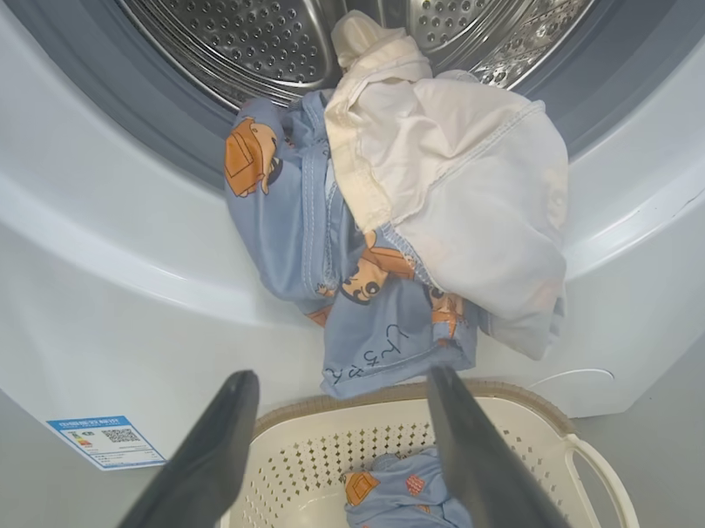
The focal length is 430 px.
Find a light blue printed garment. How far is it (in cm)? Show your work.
Position in the image: (399, 325)
Opposite edges: (260, 100), (415, 376)
Apparent span = √((415 − 260)² + (376 − 100)²) = 317 px
Real span ≈ 19.3 cm
Depth = focal length × real span ÷ apparent span = 430 × 19.3 ÷ 317 = 26.2 cm
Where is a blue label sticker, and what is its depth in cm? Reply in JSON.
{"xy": [108, 429], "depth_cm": 41.8}
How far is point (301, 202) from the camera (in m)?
0.238
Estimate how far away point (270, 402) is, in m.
0.377
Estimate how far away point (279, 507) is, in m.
0.414
